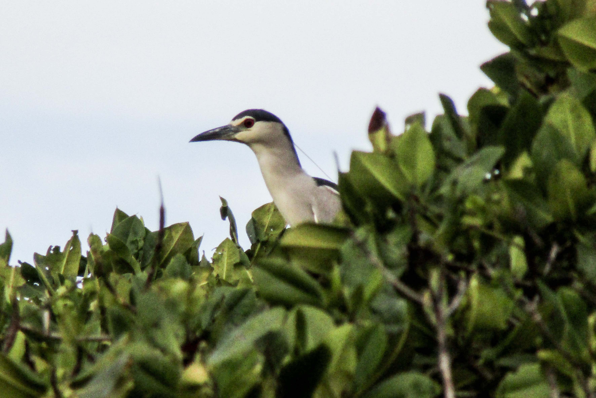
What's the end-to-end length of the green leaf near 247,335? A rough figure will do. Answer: roughly 0.1 m
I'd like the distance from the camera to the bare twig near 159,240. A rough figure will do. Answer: roughly 1.4 m
